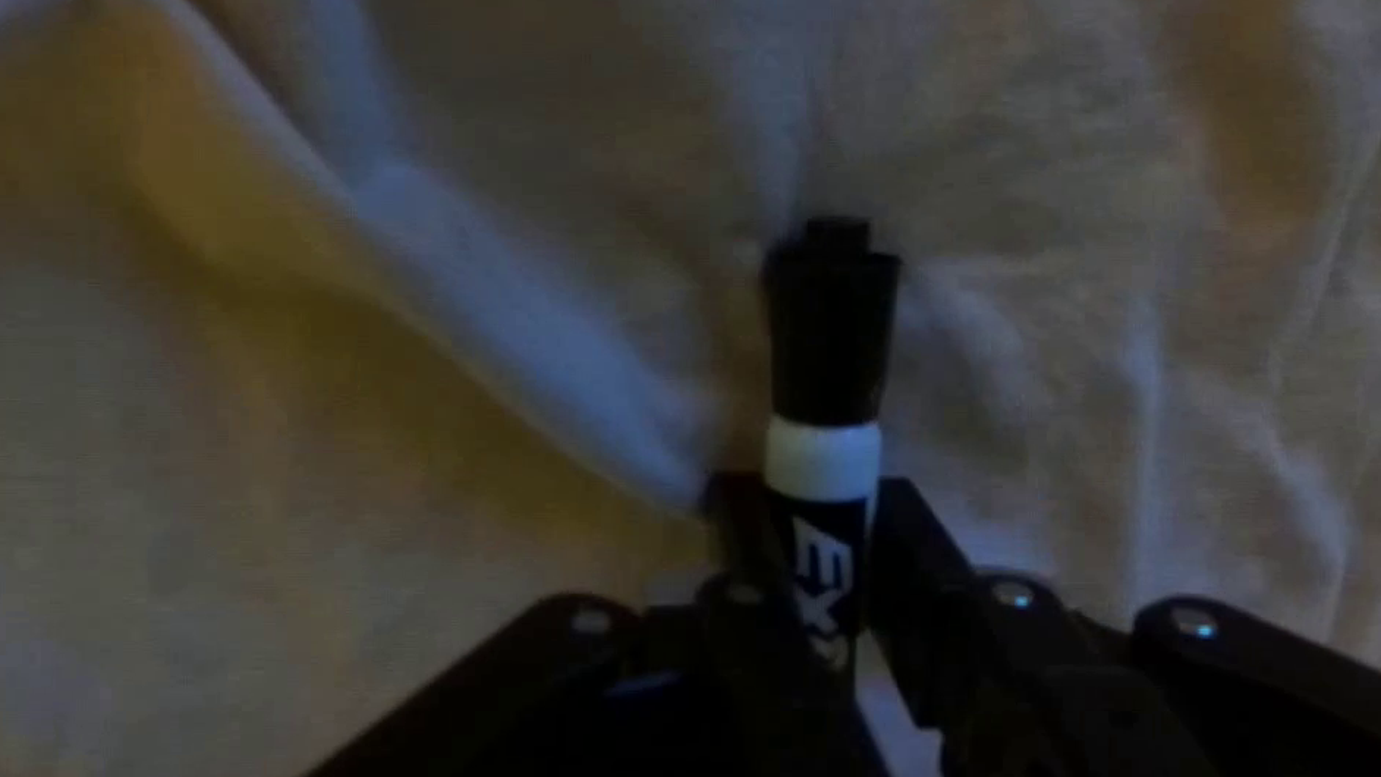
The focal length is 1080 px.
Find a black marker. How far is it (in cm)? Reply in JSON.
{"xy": [827, 274], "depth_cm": 14.1}
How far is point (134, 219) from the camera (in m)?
0.133
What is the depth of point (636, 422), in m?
0.159
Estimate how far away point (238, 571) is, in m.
0.162
